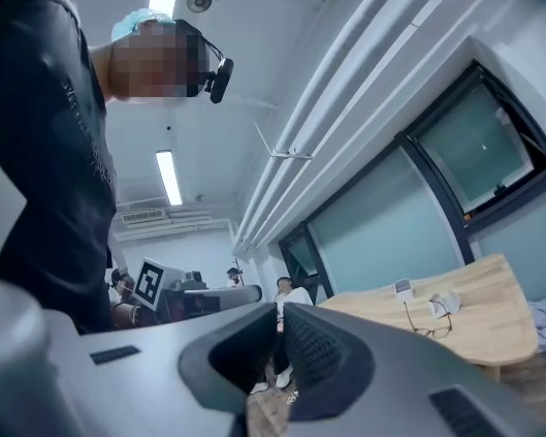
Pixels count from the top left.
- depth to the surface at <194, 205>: 343 cm
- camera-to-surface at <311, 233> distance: 231 cm
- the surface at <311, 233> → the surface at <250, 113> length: 199 cm
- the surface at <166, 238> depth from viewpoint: 312 cm
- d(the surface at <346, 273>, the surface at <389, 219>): 89 cm
